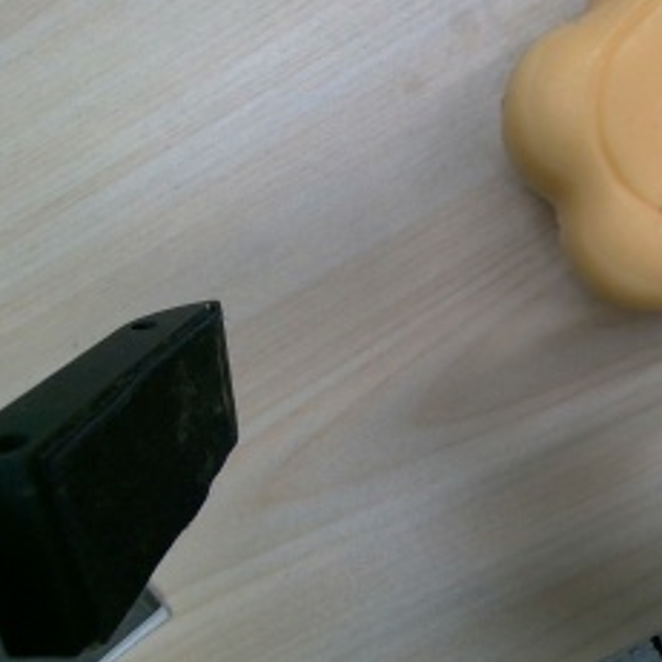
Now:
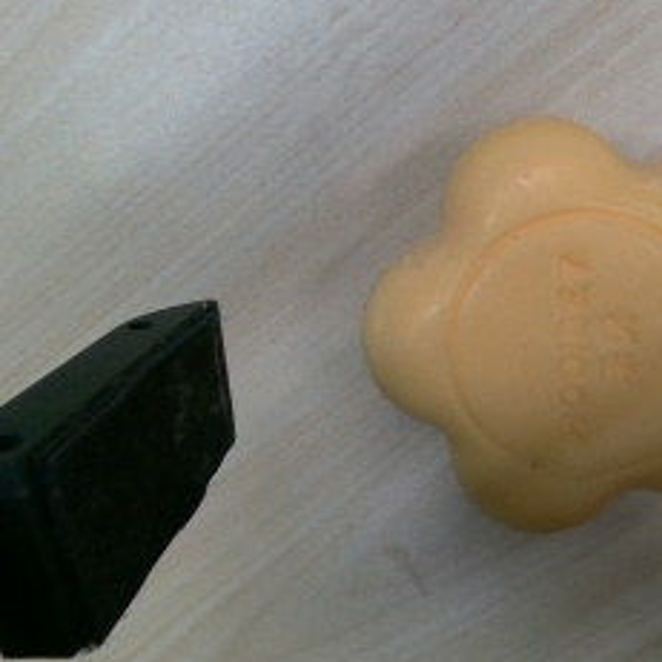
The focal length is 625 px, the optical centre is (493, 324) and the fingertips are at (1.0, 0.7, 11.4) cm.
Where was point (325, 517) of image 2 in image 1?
[405, 336]
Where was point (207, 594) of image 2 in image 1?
[269, 407]
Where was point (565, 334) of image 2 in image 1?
out of view
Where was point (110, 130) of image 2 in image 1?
out of view
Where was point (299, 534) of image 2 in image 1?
[376, 350]
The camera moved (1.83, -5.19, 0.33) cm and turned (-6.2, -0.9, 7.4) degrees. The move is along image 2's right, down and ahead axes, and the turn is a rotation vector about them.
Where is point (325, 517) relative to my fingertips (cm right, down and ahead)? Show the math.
In image 1: (405, 336)
Lens distortion: small
With the camera's turn undone = (405, 336) rotated by (6.2, 0.9, -7.4) degrees = (413, 279)
Disparity in y = 279 − 517 = -238 px
Pixels from centre = 279 − 324 = -45 px
Depth = (focal length × move down − pixels from centre × move ahead) / disparity = (625 × (-5.19) − (-45) × 0.33) / (-238) = (-3243.75 − (-14.85)) / (-238) = -3228.9 / (-238) = 13.6 cm
Right of the camera = (x − centre x) × depth / focal length = (325 − 493) × 13.6 / 625 = -3.7 cm
Down from the camera = (y − centre y) × depth / focal length = (517 − 324) × 13.6 / 625 = 4.2 cm
From the fingertips = (right, down, depth) − fingertips = (-3.7, 4.2, 13.6) − (1.0, 0.7, 11.4) = (-4.7, 3.5, 2.2) cm
Would closing now pinch that exact spot? no
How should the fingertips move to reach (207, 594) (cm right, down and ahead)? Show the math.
In image 1: (269, 407)
Lens distortion: small
With the camera's turn undone = (269, 407) rotated by (6.2, 0.9, -7.4) degrees = (290, 366)
Disparity in y = 366 − 594 = -228 px
Pixels from centre = 366 − 324 = 42 px
Depth = (focal length × move down − pixels from centre × move ahead) / disparity = (625 × (-5.19) − 42 × 0.33) / (-228) = (-3243.75 − 13.86) / (-228) = -3257.61 / (-228) = 14.3 cm
Right of the camera = (x − centre x) × depth / focal length = (207 − 493) × 14.3 / 625 = -6.5 cm
Down from the camera = (y − centre y) × depth / focal length = (594 − 324) × 14.3 / 625 = 6.2 cm
From the fingertips = (right, down, depth) − fingertips = (-6.5, 6.2, 14.3) − (1.0, 0.7, 11.4) = (-7.5, 5.5, 2.9) cm
Would closing now pinch that exact spot? no
